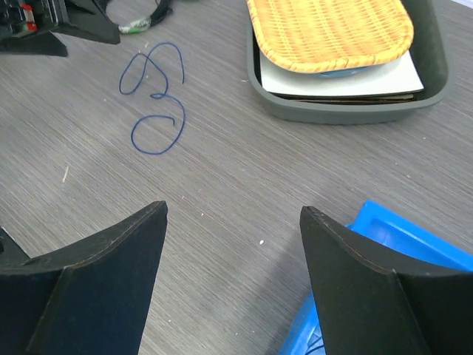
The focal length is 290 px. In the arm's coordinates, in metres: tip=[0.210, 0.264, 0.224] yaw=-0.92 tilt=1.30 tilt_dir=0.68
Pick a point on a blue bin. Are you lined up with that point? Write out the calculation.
Blue bin: pixel (377, 223)
Going straight down, the gripper lands at: (248, 266)
Offset right in the picture ≈ 0.112 m
Offset up in the picture ≈ 0.020 m
Picture right, in the arm's axes = (cos(yaw), sin(yaw)) = (cos(-0.92), sin(-0.92)) = (0.606, -0.796)
Picture up, in the arm's axes = (-sin(yaw), cos(yaw)) = (0.796, 0.606)
Move = offset right · picture right + offset up · picture up = 0.112 · (0.606, -0.796) + 0.020 · (0.796, 0.606) = (0.084, -0.077) m
Goal = tip + move = (0.210, 0.264) + (0.084, -0.077) = (0.294, 0.187) m
Distance to move = √(0.084² + (-0.077)²) = 0.114 m
Lined up (within 0.02 m)? 0.114 ≥ 0.02, so no
